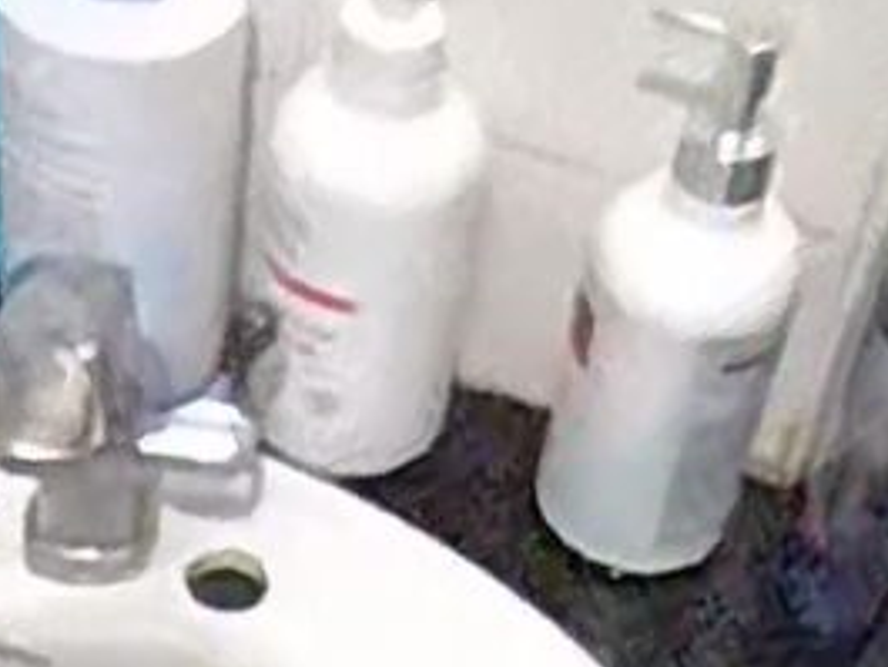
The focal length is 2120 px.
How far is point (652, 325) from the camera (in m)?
0.659
